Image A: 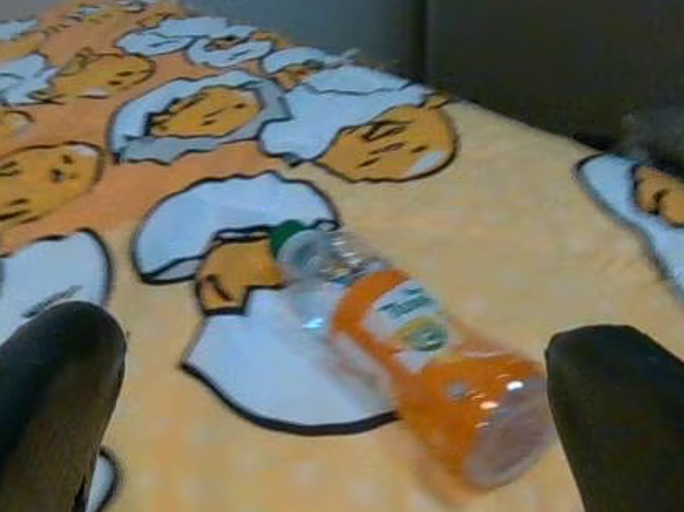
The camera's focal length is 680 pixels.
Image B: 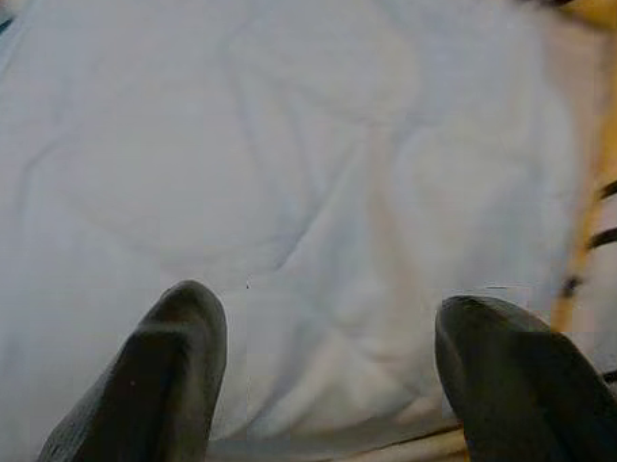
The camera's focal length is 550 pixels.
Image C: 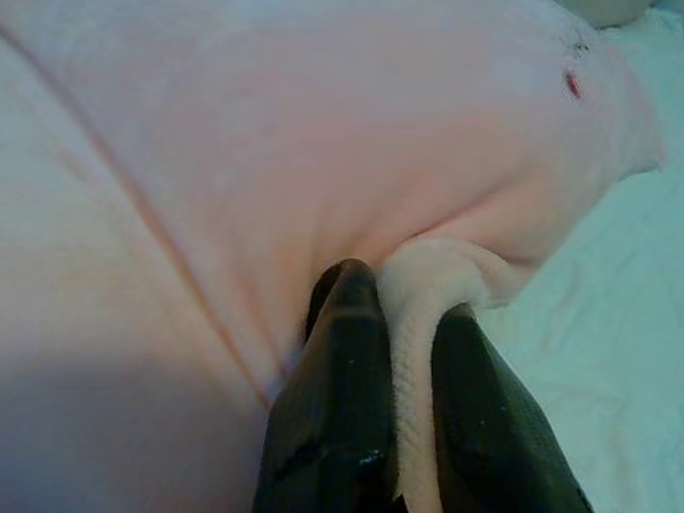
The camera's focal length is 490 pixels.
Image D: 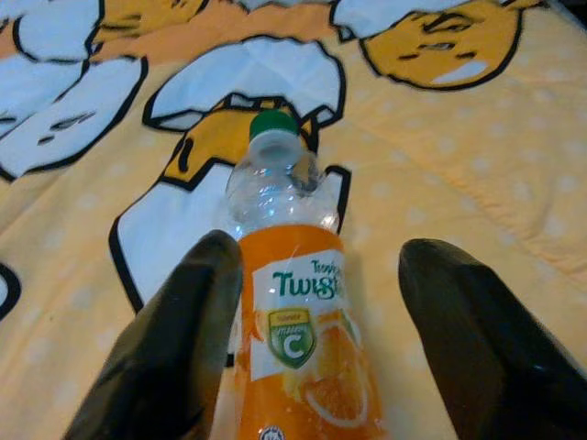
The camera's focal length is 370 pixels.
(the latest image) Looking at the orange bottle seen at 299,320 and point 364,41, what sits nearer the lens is the orange bottle seen at 299,320.
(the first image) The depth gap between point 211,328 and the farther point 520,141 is 6 inches.
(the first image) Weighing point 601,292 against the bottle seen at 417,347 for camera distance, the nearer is the bottle seen at 417,347.
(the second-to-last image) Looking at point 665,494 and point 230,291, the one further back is point 665,494.
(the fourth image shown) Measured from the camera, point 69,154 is 9 inches away.
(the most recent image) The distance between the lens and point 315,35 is 12 inches.
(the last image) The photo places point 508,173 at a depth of 8 inches.
